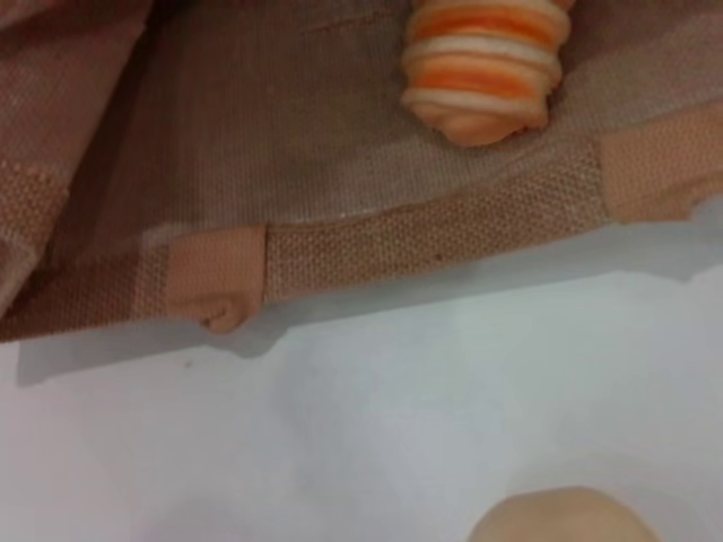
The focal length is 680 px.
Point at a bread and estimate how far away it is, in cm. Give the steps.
Location: (485, 61)
Endpoints: (404, 73), (562, 73)
Size in the image = 562 - 404 = 158 px
Physical size ≈ 5.5 cm
Depth = focal length × physical size / size in the image = 680 × 5.5 / 158 = 23.7 cm
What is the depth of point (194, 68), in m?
0.30
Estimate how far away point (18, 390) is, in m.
0.28
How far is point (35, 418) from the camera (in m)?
0.27
